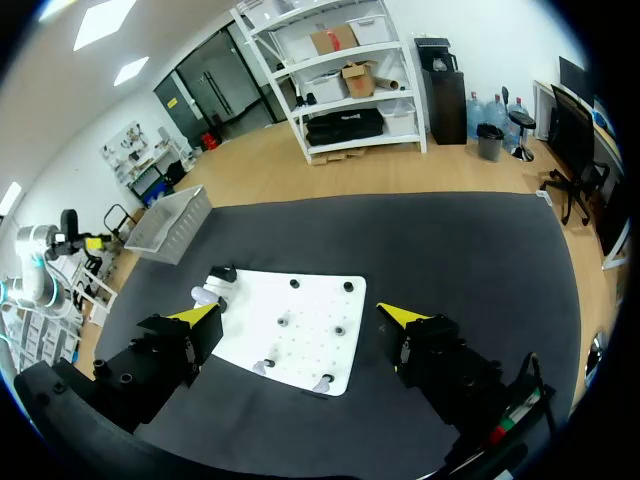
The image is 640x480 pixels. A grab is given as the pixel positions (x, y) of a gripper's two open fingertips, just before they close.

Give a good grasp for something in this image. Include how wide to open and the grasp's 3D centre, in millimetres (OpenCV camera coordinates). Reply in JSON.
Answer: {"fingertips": [[310, 378], [341, 389]], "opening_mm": 40, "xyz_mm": [22, 171, 196]}

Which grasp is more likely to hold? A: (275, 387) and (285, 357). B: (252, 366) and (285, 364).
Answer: B

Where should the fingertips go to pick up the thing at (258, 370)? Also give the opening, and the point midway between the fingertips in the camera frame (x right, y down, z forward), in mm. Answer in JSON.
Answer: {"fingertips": [[263, 382], [274, 353]], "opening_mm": 43, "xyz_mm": [-48, 170, 227]}

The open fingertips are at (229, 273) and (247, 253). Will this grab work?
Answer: No

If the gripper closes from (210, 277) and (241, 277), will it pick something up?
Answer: Yes

